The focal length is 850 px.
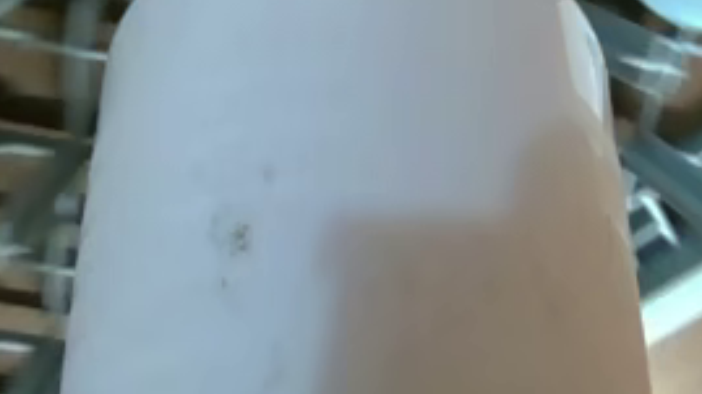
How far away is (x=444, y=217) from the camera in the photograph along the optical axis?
0.272ft

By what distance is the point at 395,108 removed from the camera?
8.6 cm

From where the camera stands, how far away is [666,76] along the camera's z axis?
0.920 feet

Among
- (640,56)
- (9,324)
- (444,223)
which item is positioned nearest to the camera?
(444,223)

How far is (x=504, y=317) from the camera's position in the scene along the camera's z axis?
0.266 feet

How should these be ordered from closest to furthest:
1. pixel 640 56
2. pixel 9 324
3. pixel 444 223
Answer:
pixel 444 223, pixel 640 56, pixel 9 324

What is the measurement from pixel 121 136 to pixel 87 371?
2.7cm

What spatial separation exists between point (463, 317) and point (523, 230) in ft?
0.041

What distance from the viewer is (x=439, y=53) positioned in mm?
92

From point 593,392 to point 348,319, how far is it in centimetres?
2.6

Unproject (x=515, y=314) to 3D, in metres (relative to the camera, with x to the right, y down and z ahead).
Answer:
(0.016, 0.011, 0.082)

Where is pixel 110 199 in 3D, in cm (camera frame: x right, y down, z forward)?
(-2.6, 0.0, 9.3)

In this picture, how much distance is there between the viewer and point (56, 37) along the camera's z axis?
271 millimetres

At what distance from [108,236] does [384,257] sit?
3.1cm

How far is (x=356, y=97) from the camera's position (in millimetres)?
86

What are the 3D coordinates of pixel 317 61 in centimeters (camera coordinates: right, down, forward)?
(-0.4, -1.4, 8.8)

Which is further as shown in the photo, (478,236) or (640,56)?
(640,56)

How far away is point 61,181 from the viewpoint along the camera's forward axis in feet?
0.926

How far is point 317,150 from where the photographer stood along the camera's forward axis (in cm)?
8.3

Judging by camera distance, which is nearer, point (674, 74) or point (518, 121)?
point (518, 121)

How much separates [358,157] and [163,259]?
22mm

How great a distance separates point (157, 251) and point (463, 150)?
0.107ft
